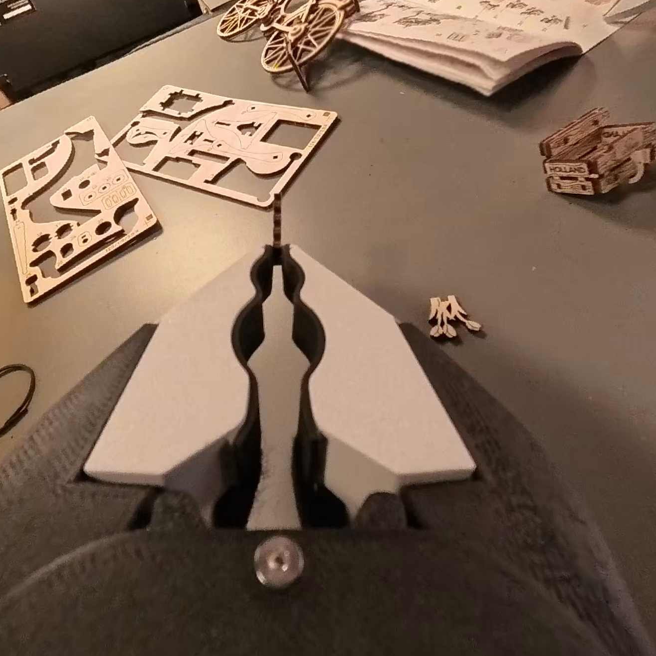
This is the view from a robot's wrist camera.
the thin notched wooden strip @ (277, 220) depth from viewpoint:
0.16 metres.
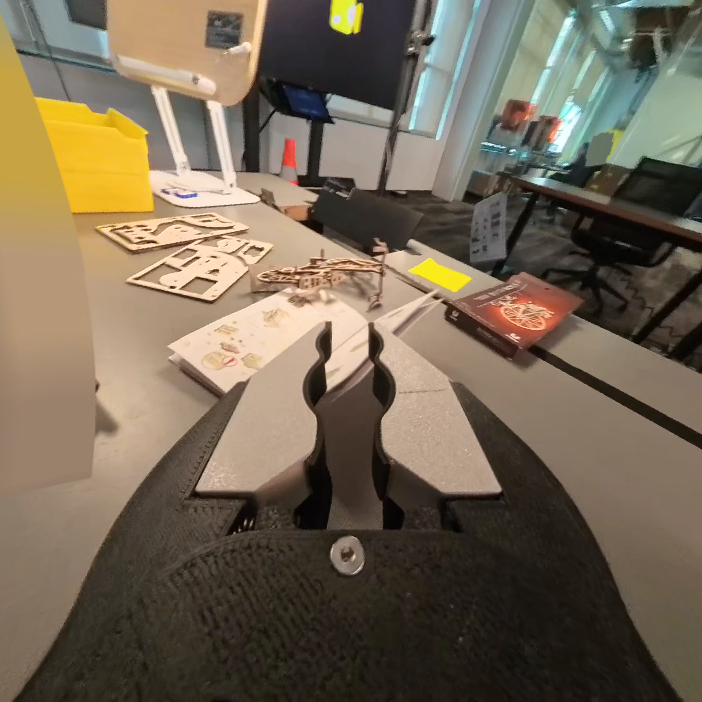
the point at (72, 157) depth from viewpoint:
0.36 metres.
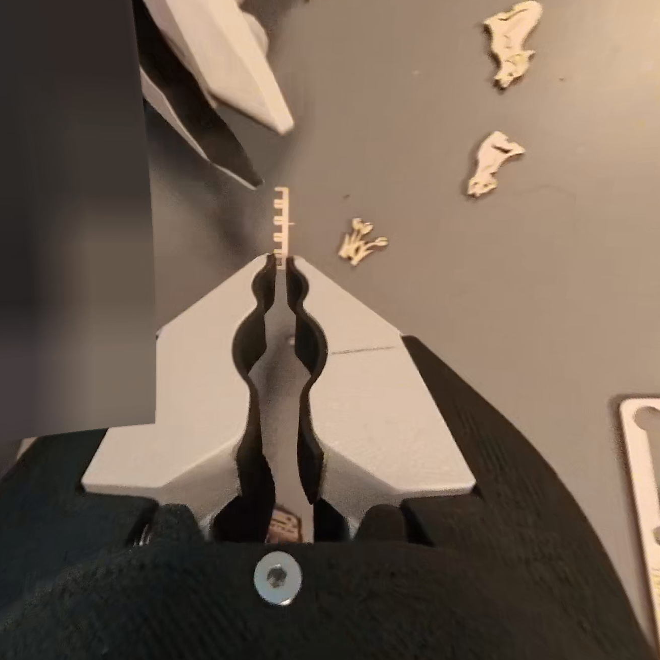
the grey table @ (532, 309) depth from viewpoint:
0.17 metres.
